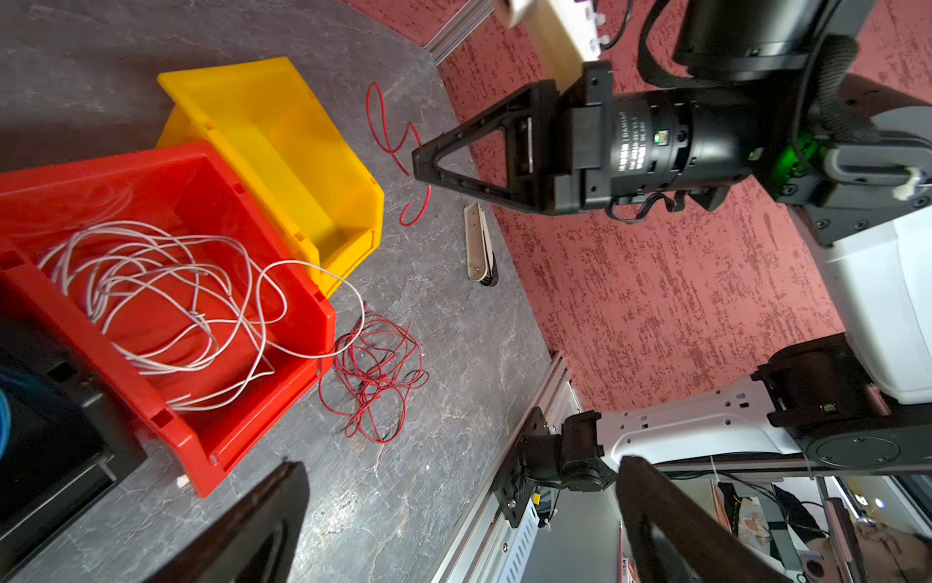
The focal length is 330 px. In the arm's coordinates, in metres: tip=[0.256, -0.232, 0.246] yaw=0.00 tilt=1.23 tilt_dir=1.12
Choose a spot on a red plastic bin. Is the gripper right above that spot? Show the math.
Red plastic bin: pixel (176, 189)
Spot straight below the gripper: (211, 489)
Offset right in the picture: about -0.086 m
Offset up in the picture: about 0.172 m
Picture right, in the arm's axes = (cos(yaw), sin(yaw)) = (cos(0.00), sin(0.00)) = (1.000, 0.000)
Picture up, in the arm's axes = (-sin(yaw), cos(yaw)) = (0.000, 1.000)
Move = offset right * picture right + offset up * picture up = -0.086 * (1.000, 0.000) + 0.172 * (0.000, 1.000) = (-0.086, 0.172) m
Goal = tip + move = (0.256, -0.232) + (-0.086, 0.172) = (0.170, -0.060) m
Distance to move = sqrt((-0.086)^2 + 0.172^2) = 0.192 m
Lined up (within 0.02 m)? 0.192 >= 0.02, so no
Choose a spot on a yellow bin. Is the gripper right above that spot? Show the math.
Yellow bin: pixel (250, 106)
Spot straight below the gripper: (211, 489)
Offset right in the picture: about -0.072 m, after correcting for the viewing angle (in raw pixels, the point is right of the landing spot)
Offset up in the picture: about 0.286 m
Picture right, in the arm's axes = (cos(yaw), sin(yaw)) = (cos(0.00), sin(0.00)) = (1.000, 0.000)
Picture up, in the arm's axes = (-sin(yaw), cos(yaw)) = (0.000, 1.000)
Move = offset right * picture right + offset up * picture up = -0.072 * (1.000, 0.000) + 0.286 * (0.000, 1.000) = (-0.072, 0.286) m
Goal = tip + move = (0.256, -0.232) + (-0.072, 0.286) = (0.184, 0.054) m
Distance to move = sqrt((-0.072)^2 + 0.286^2) = 0.295 m
Lined up (within 0.02 m)? 0.295 >= 0.02, so no
